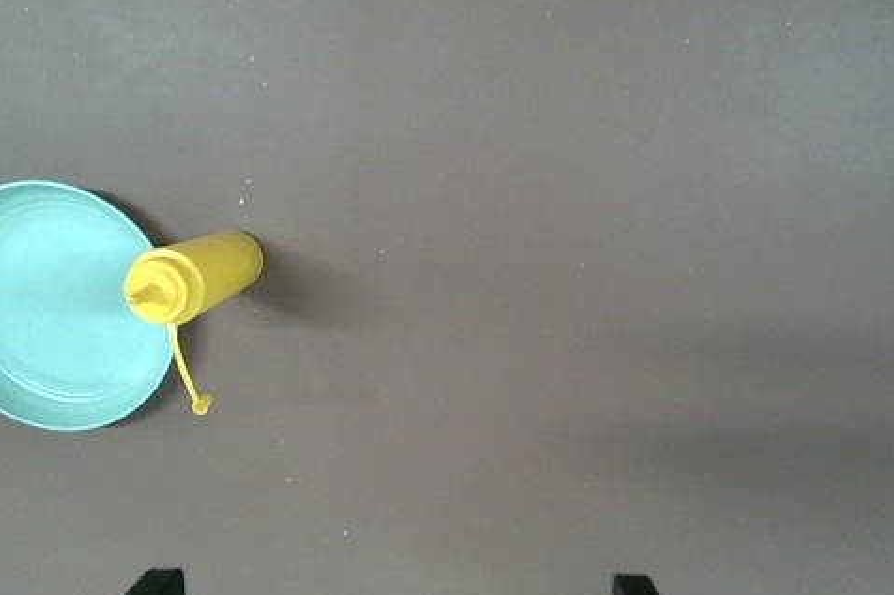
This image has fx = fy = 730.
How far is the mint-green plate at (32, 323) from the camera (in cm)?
57.5
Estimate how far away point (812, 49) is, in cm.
52.5
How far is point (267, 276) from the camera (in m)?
0.575
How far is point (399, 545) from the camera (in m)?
0.627
